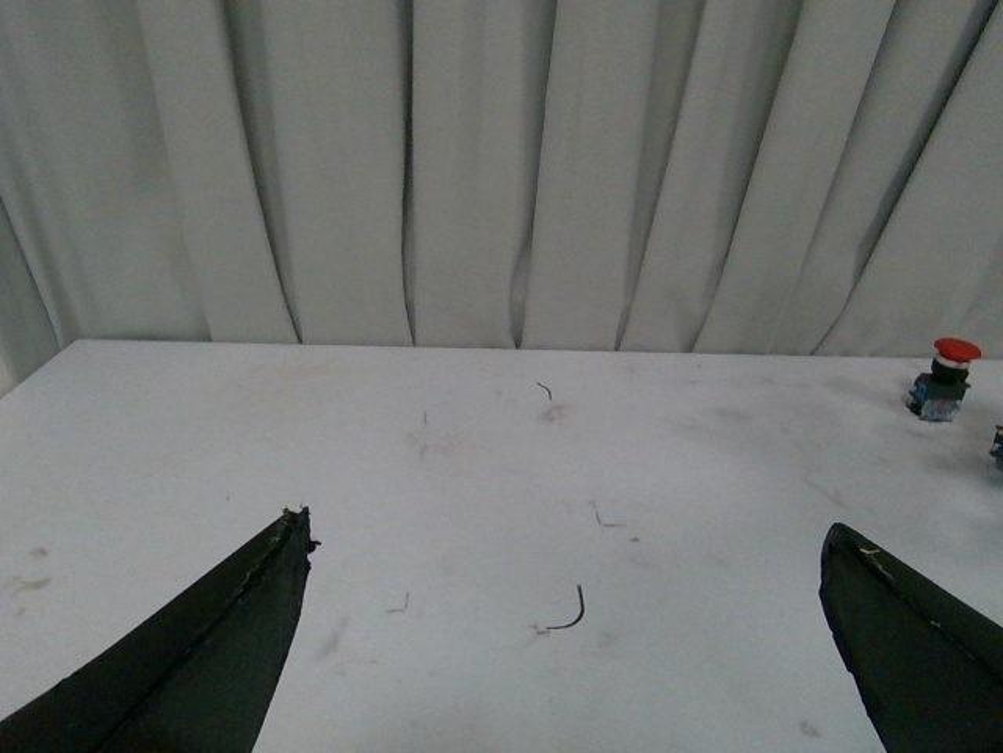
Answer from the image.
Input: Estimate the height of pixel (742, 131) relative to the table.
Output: 0.242 meters
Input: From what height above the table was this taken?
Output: 0.328 meters
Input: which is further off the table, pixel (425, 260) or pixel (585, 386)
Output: pixel (425, 260)
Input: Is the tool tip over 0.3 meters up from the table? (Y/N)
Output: N
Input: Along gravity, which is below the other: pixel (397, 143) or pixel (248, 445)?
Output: pixel (248, 445)
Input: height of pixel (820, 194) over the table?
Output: 0.193 meters
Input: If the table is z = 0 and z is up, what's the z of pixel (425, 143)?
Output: 0.224 meters
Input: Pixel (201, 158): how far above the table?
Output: 0.206 meters
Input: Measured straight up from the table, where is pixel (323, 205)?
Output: 0.164 meters
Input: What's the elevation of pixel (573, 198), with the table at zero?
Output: 0.180 meters
